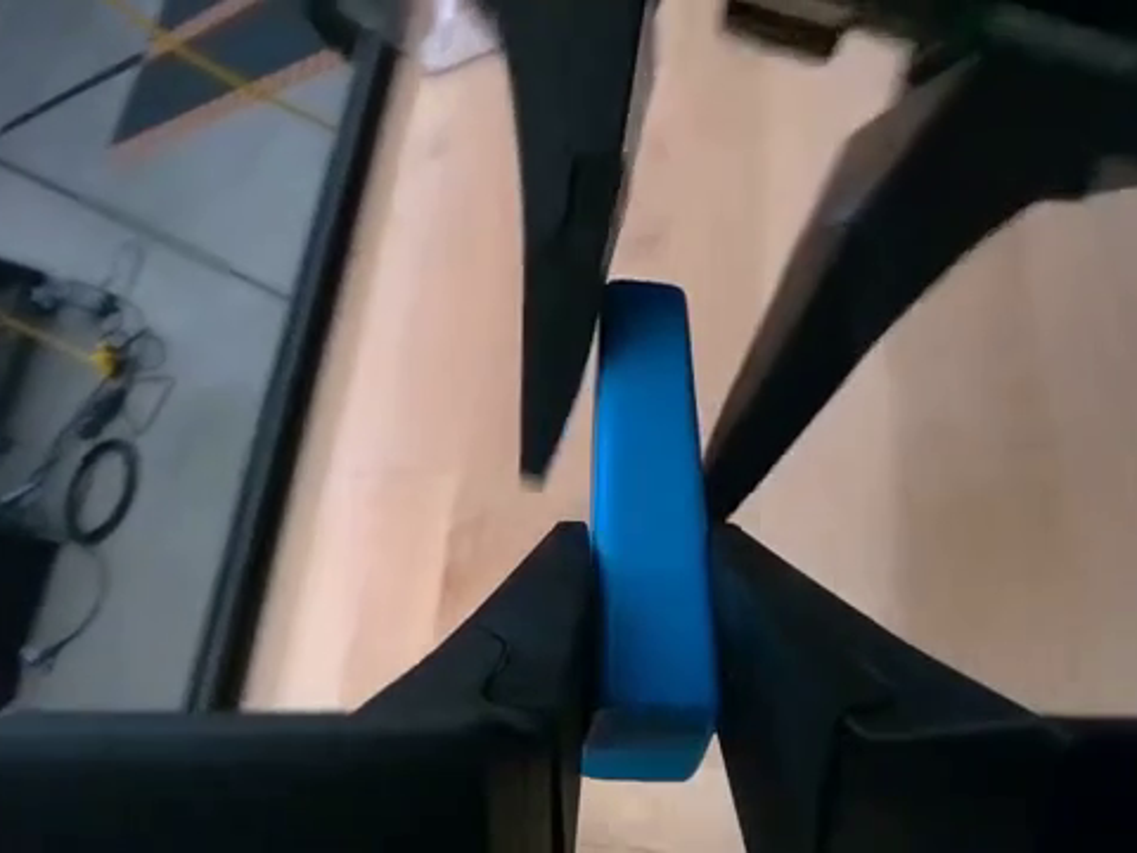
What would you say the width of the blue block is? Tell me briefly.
Looks like 1.4 centimetres.
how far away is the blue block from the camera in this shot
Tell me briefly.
Close to 9.6 centimetres.
